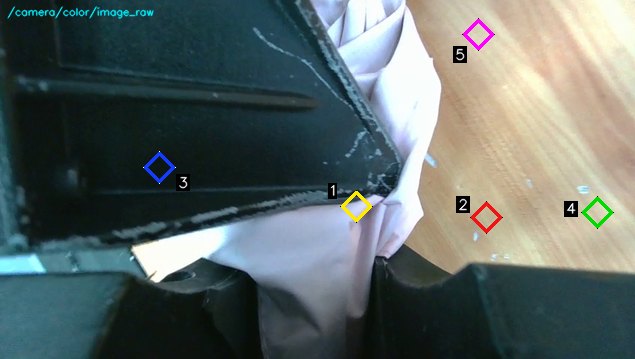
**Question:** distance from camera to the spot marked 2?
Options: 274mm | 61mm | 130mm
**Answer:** 130mm

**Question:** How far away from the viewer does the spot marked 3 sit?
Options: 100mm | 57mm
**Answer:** 57mm

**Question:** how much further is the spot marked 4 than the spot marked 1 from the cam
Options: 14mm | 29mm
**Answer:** 29mm

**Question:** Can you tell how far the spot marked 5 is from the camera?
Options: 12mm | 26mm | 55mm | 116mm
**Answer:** 116mm

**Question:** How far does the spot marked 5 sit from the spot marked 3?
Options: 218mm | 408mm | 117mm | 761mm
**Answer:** 117mm

